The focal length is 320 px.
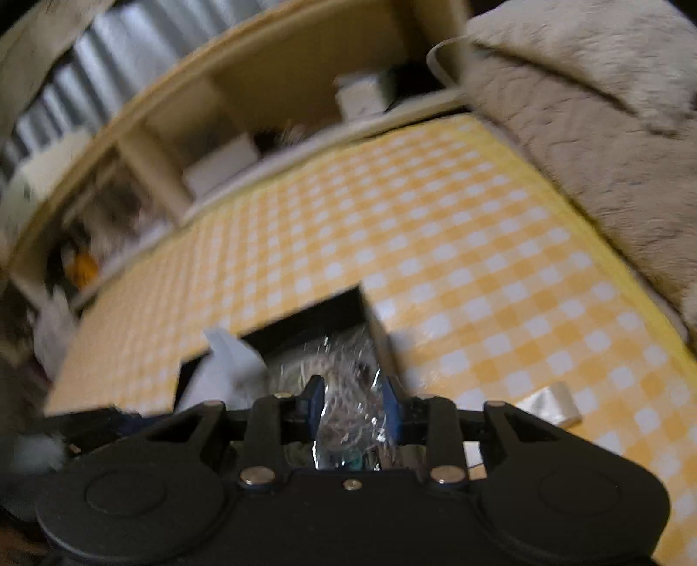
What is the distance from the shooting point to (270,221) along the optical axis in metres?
0.497

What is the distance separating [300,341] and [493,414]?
8.54 inches

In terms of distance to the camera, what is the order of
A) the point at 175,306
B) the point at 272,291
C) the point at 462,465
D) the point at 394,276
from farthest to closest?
1. the point at 175,306
2. the point at 272,291
3. the point at 394,276
4. the point at 462,465

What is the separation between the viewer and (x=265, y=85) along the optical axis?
646 mm

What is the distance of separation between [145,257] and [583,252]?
0.828m

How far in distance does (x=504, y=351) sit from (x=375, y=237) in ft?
0.674

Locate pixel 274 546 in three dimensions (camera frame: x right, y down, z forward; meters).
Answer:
(-0.012, 0.037, 0.038)

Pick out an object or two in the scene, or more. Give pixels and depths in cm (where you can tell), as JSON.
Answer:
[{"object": "cloth", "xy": [436, 225], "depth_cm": 35.3}, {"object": "wooden shelf", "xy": [245, 87], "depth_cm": 63.8}, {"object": "beige plush blanket", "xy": [588, 143], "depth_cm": 24.6}, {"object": "grey packet", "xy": [227, 366], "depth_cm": 18.3}, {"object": "crinkly clear plastic packet", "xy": [348, 422]}]

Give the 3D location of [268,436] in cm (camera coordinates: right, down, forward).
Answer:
(-2.1, 3.2, 7.1)

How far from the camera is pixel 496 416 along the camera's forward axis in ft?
0.266

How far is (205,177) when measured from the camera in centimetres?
63.9

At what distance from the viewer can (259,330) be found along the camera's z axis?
0.884 ft

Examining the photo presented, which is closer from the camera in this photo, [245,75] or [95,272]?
[245,75]

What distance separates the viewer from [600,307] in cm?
22.3

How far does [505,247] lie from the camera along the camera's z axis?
300 millimetres

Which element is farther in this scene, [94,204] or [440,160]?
[94,204]

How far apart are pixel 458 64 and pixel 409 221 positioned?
0.409 meters

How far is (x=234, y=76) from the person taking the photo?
61.0 cm
